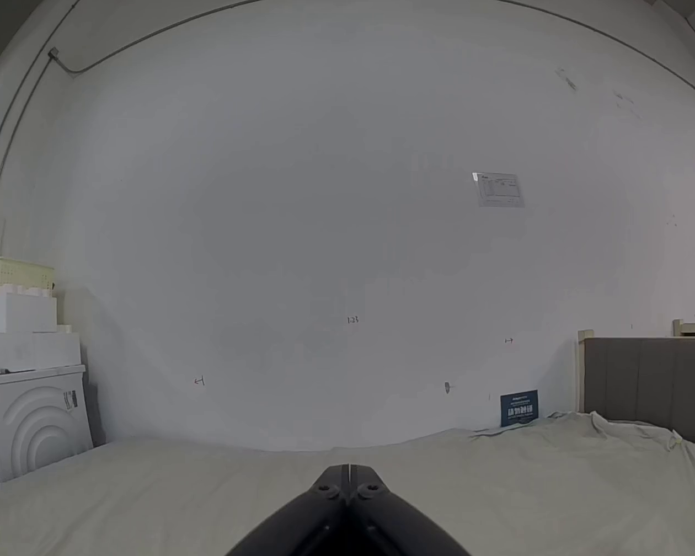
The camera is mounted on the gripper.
Work out how far point (587, 239) is from the camera's viewpoint.
(A) 1182 mm
(B) 654 mm
Answer:
A
800 mm — is point (393, 123) closer than that to the camera?
(A) Yes
(B) No
Answer:
B
How far does the camera sit from point (510, 97)?
(A) 13519 mm
(B) 6235 mm
(C) 1326 mm
(D) 2875 mm
Answer:
C
For this photo, is point (96, 225) or point (618, 318) closer to the camera?
(A) point (96, 225)
(B) point (618, 318)
Answer:
B
What's the range from the camera to point (408, 303)?
(A) 507 mm
(B) 1739 mm
(C) 765 mm
(D) 1153 mm
Answer:
D
In this picture, how far from the camera is point (199, 356)?
(A) 1143 mm
(B) 4312 mm
(C) 2220 mm
Answer:
A
